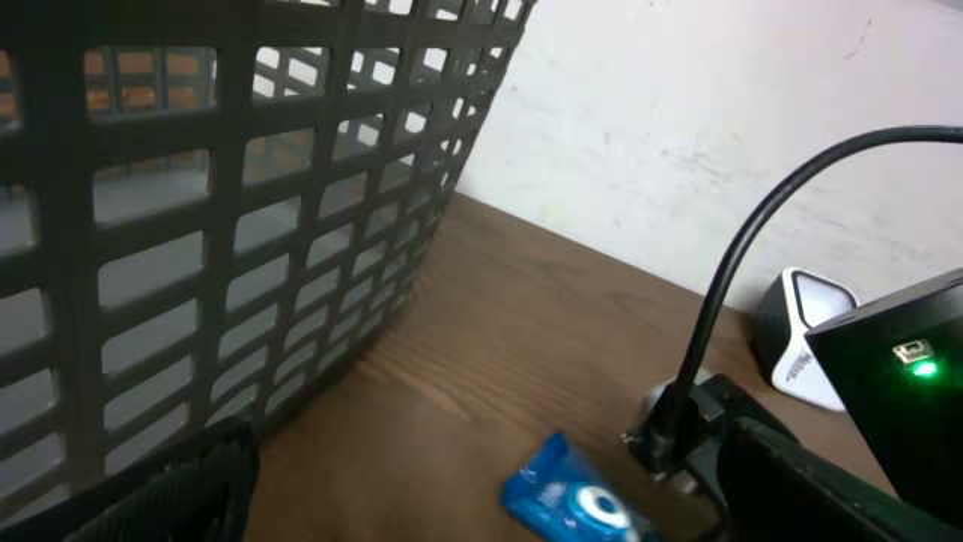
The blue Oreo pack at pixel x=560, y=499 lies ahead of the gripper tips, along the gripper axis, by 0.11 m.
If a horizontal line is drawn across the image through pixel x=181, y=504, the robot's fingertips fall above it.
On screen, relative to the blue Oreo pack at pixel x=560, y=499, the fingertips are higher.
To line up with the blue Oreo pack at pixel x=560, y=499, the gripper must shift right.
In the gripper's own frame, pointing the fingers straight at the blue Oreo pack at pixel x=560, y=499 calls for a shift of 0.04 m to the right and 0.16 m down.
